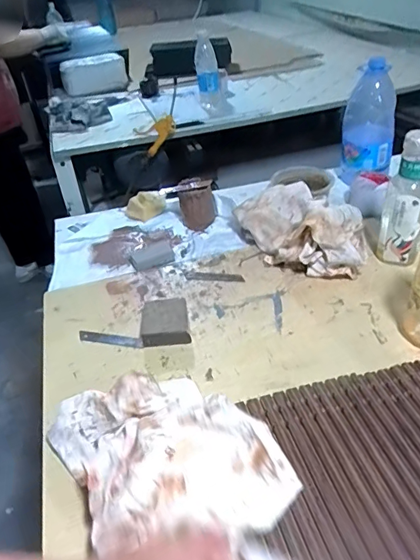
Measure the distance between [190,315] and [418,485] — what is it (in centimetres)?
36.7

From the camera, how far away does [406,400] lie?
479mm

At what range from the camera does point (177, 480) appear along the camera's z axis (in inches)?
15.84

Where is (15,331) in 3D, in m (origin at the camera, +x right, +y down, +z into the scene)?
(-0.833, 0.220, 1.950)

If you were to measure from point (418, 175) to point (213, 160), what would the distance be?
3.766 feet

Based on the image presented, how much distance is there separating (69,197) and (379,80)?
904mm

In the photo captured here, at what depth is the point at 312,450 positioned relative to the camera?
0.442 meters

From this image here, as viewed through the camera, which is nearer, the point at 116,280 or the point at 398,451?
the point at 398,451

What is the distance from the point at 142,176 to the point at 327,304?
0.929 meters

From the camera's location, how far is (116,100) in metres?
1.492

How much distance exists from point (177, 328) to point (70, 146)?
0.860m

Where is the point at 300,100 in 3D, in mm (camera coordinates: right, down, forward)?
(285, -566, 1432)

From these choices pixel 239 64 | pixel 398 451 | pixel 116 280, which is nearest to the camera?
pixel 398 451

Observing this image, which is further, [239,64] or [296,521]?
[239,64]

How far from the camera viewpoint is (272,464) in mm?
425

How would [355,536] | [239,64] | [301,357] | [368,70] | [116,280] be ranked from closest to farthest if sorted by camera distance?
[355,536] < [301,357] < [116,280] < [368,70] < [239,64]

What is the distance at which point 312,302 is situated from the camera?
674mm

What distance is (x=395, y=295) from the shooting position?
680mm

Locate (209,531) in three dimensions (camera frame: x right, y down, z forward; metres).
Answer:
(0.000, 0.204, 0.370)

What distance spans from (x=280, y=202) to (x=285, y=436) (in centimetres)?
46.2

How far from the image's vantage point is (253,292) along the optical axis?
27.72 inches

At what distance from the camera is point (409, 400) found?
0.480 m
